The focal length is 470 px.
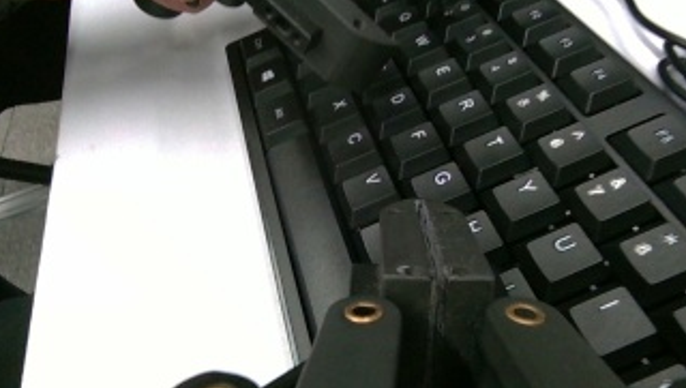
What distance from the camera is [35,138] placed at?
1398 mm

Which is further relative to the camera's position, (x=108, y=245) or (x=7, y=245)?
(x=7, y=245)

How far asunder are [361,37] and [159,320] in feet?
0.363

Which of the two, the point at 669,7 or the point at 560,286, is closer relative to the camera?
the point at 560,286

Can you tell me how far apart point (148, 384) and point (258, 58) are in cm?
12.9

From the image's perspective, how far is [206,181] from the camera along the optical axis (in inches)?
7.38

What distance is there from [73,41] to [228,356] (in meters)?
0.232

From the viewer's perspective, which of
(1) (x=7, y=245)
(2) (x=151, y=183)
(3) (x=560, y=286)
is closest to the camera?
(3) (x=560, y=286)

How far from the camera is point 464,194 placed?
0.427ft

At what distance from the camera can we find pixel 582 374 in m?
0.051

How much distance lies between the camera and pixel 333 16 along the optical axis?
0.139 metres

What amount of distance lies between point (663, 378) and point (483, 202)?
60 millimetres

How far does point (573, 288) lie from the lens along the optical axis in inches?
4.24

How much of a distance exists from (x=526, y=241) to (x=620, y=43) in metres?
0.108

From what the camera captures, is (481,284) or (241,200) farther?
(241,200)

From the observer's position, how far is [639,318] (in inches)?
3.87

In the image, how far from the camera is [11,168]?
3.806 ft

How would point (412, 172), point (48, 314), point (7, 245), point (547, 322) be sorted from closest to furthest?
point (547, 322) → point (412, 172) → point (48, 314) → point (7, 245)

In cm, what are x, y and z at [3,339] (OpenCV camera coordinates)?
(-17.5, 7.6, 24.9)

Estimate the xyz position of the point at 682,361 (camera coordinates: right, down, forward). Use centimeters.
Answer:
(7.3, 3.6, 9.4)

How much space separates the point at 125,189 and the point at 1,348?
0.414 feet

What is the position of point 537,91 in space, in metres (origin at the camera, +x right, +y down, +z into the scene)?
(0.061, -0.032, 0.143)

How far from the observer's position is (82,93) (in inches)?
9.73
